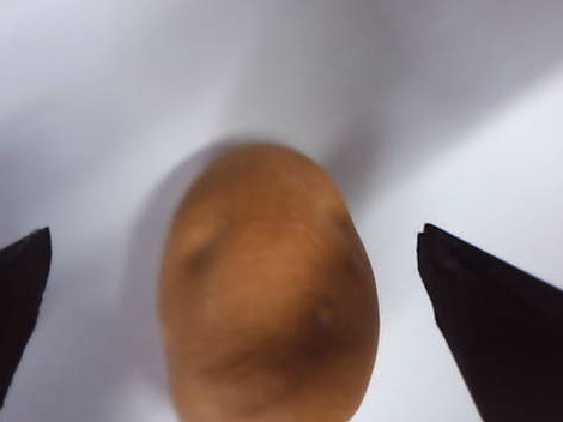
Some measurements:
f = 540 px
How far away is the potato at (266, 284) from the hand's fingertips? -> 26 mm
